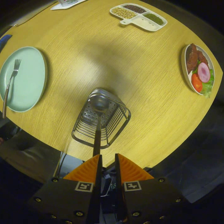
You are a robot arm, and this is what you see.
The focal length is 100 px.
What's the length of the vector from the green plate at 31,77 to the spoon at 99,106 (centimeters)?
About 20.5 cm
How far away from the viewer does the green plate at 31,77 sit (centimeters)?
About 19.2 cm
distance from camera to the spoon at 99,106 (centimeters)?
About 23.4 cm
